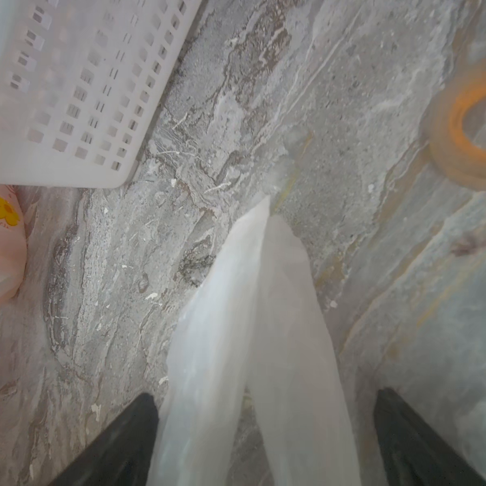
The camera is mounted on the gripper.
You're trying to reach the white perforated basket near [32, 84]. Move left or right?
Left.

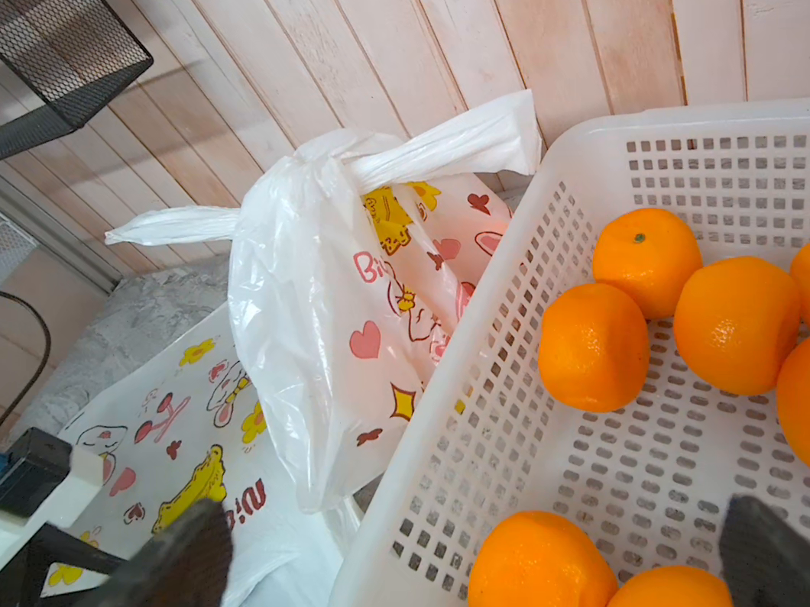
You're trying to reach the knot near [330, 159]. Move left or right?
Left.

